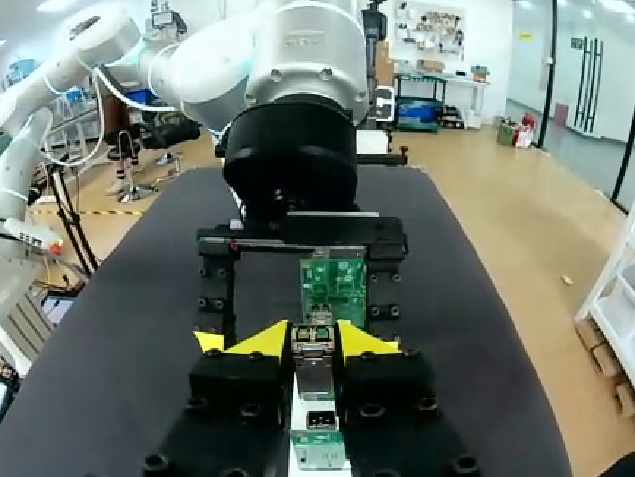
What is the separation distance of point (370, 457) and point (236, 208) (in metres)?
0.625

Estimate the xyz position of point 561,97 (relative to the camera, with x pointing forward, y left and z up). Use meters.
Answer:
(2.731, -3.138, 1.740)

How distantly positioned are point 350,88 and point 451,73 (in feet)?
14.307

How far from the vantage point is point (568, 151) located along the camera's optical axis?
110.87 inches

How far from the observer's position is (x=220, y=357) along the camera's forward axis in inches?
3.34

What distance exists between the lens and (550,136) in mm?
3092

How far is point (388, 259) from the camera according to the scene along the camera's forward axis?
18.7 cm

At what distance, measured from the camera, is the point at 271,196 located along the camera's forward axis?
160 millimetres

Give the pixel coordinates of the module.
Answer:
[312,384]

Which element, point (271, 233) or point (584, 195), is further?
point (584, 195)

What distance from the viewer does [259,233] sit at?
0.655 ft

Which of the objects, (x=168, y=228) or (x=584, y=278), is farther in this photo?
(x=584, y=278)

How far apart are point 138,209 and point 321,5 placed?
2507 millimetres

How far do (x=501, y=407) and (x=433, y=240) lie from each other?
0.328m

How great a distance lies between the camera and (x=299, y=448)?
16.2 centimetres

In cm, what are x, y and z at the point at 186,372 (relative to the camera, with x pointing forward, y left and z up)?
(32.4, 15.7, -16.3)

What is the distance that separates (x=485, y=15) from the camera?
300.7 cm

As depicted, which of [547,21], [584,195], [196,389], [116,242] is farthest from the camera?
[547,21]
